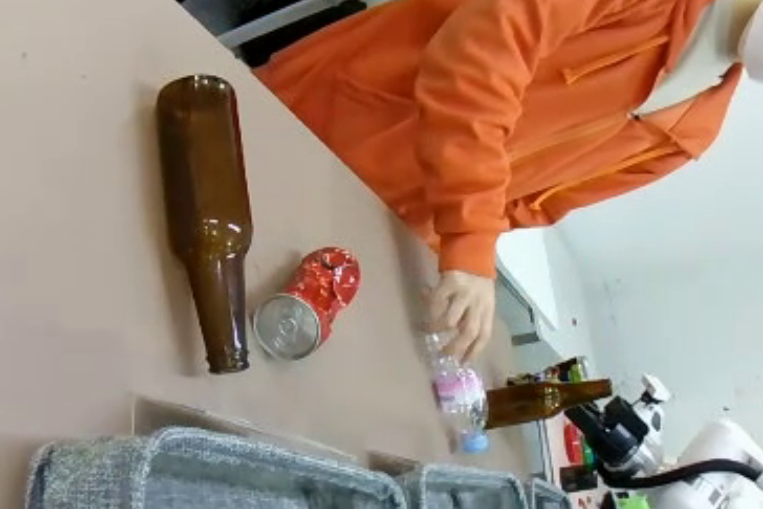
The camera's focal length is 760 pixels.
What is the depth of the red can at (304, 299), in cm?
57.0
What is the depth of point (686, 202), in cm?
334.6
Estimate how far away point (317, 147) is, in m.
0.72
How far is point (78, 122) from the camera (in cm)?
41.4
